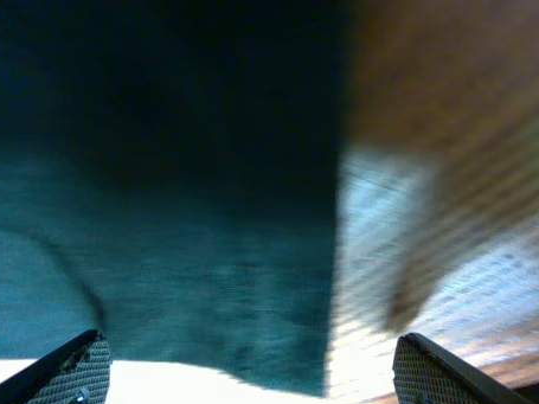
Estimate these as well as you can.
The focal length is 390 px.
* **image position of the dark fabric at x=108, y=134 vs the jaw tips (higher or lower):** Higher
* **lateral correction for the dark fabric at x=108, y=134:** Left
